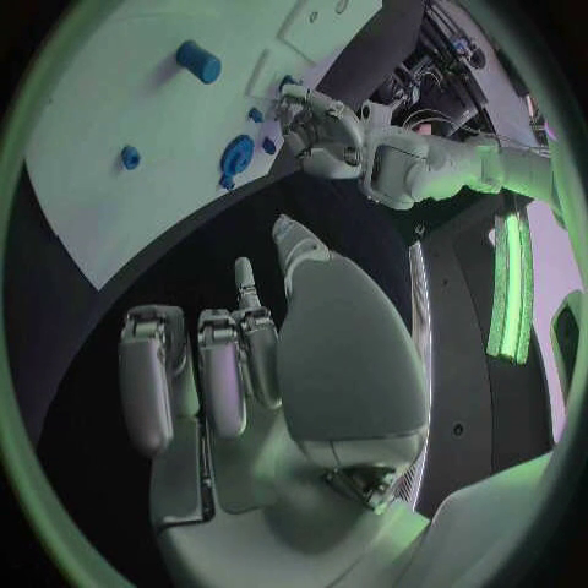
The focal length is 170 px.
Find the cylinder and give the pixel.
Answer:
(196, 59)

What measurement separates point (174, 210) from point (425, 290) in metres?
2.307

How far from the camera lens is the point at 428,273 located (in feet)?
5.573

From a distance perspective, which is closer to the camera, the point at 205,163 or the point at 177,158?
the point at 177,158

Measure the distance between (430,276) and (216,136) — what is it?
7.900ft

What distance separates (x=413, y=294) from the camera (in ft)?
5.610

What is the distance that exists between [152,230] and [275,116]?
0.769 feet

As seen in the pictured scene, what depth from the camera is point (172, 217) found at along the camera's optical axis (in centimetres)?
20.0

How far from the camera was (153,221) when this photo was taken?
16.9cm

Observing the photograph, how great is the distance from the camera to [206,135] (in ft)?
0.479

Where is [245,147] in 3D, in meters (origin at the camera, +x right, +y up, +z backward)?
(-0.066, 0.175, -0.206)

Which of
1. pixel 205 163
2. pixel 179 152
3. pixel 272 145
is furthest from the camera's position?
pixel 272 145

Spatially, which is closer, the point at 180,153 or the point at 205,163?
the point at 180,153

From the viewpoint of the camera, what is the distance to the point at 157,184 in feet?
0.445

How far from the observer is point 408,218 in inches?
79.46

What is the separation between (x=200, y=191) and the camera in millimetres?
218

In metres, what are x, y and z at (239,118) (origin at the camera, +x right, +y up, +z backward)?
(-0.066, 0.185, -0.165)

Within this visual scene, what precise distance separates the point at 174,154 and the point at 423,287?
7.712ft
